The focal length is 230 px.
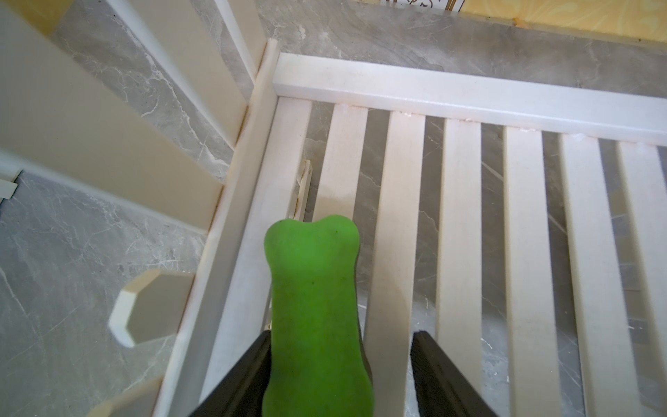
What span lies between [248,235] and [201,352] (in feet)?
0.156

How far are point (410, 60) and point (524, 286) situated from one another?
0.951 ft

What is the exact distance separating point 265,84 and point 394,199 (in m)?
0.086

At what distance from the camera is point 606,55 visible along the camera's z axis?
1.016ft

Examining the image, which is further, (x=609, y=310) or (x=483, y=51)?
(x=483, y=51)

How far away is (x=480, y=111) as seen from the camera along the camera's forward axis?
0.124 m

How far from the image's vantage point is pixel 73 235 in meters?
0.242

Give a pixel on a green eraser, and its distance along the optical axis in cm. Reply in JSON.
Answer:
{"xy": [314, 299], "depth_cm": 8.6}

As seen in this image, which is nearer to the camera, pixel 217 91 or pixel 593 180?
pixel 217 91

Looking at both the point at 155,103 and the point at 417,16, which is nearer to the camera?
the point at 155,103

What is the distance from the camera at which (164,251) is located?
0.782 ft

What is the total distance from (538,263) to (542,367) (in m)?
0.041

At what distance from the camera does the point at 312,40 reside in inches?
12.30

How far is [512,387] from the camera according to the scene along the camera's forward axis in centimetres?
9.7

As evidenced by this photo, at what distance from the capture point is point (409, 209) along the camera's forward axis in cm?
11.8

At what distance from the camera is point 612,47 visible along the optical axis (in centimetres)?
31.4

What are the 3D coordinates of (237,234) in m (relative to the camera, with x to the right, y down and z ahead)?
(-0.048, 0.011, 0.110)

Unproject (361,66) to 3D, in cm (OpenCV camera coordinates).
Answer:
(1.2, -7.6, 13.2)
